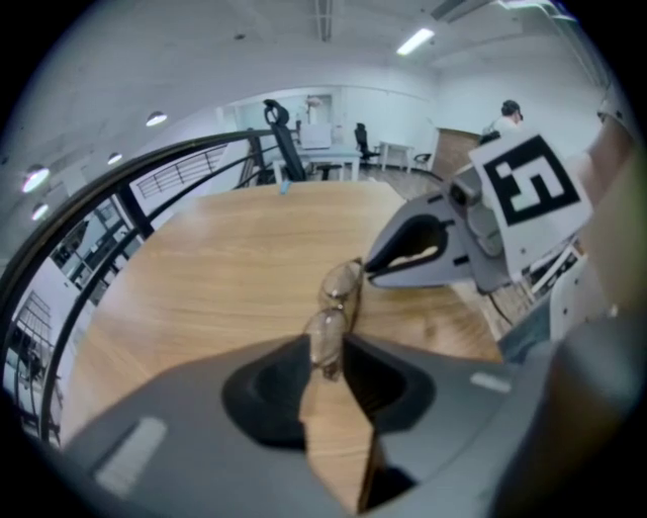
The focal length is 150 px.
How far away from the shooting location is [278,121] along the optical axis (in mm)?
686

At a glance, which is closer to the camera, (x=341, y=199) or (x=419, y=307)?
(x=419, y=307)

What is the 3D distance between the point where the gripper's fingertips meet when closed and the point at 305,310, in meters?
0.070

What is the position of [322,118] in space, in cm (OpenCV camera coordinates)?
(-5.4, -383.2, 328.1)

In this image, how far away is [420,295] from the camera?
17.7cm

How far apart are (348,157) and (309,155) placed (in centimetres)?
32.7

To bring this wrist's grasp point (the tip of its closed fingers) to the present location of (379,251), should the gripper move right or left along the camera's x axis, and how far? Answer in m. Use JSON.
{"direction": "right", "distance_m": 0.050}

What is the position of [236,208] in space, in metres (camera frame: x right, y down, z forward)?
(-0.244, -0.139, 0.373)

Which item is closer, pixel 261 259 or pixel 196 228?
pixel 261 259

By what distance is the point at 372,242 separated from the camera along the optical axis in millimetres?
255

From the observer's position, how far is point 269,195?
42.3 cm

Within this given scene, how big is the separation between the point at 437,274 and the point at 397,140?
479.9 centimetres

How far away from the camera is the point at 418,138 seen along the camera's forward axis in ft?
10.048

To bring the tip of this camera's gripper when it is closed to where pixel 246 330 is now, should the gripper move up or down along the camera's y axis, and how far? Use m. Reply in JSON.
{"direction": "down", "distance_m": 0.028}

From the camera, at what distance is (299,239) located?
26.5 centimetres

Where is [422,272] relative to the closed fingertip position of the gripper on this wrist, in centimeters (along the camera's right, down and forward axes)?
(7.8, -4.2, 1.2)

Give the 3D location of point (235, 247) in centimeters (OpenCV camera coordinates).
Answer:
(-16.5, -2.2, 25.7)

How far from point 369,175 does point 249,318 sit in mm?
3646

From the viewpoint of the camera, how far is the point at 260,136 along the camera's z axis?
1.231m

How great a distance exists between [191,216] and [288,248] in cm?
39.1

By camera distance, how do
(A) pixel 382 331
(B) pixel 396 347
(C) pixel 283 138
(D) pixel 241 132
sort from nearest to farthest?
(B) pixel 396 347 < (A) pixel 382 331 < (C) pixel 283 138 < (D) pixel 241 132

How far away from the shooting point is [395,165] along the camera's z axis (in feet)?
11.707

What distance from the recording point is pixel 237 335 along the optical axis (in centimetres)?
14.9

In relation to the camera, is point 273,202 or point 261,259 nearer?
point 261,259

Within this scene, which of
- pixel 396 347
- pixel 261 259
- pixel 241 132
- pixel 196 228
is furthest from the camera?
pixel 241 132

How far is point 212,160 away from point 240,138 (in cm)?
403.2

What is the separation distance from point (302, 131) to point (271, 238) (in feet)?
5.006
